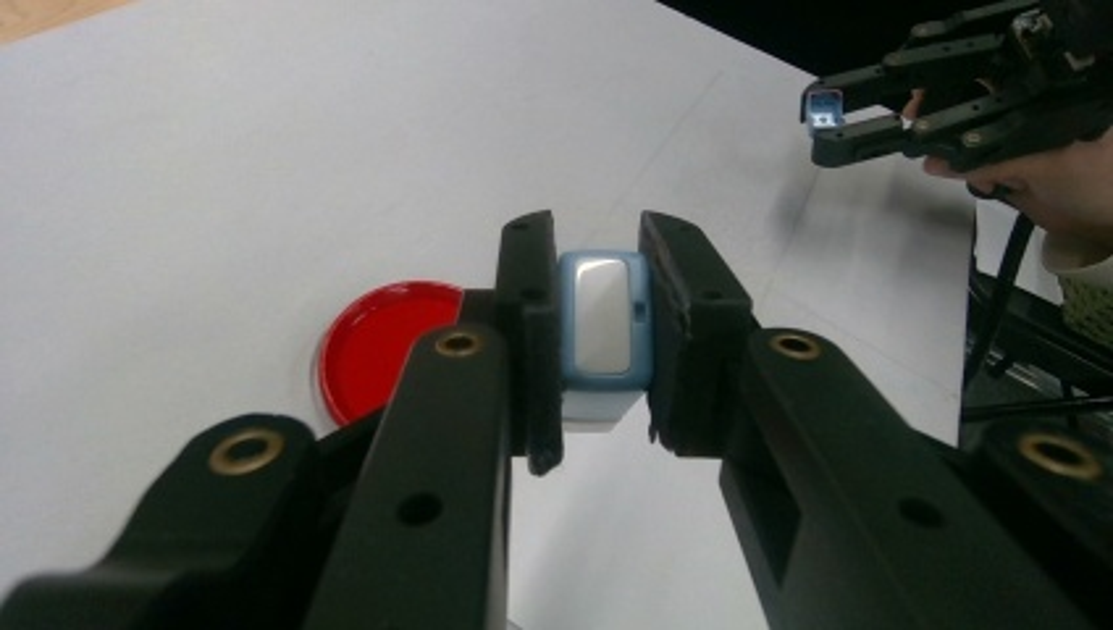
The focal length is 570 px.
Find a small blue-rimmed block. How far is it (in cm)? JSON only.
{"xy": [605, 276], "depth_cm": 10.3}
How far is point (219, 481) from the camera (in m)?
0.057
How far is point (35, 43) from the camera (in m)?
0.282
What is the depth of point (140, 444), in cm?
18.9
